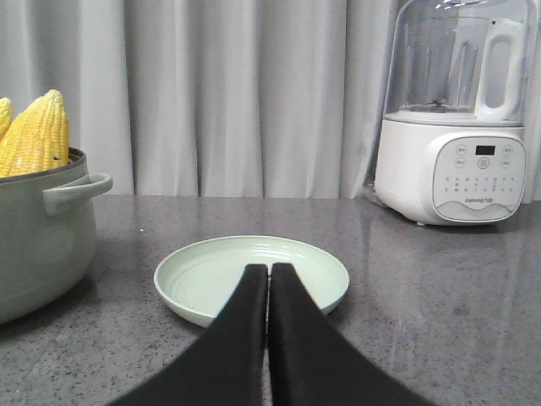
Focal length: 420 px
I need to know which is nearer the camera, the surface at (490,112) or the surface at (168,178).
surface at (490,112)
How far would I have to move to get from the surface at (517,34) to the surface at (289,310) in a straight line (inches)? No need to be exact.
28
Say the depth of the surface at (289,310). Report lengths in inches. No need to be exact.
4
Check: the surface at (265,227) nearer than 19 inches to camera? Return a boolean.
false
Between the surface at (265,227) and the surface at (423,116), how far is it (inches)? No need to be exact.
12
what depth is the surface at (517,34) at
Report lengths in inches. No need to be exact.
25
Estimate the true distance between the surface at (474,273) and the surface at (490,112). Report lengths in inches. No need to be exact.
11
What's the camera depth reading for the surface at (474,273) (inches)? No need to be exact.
21
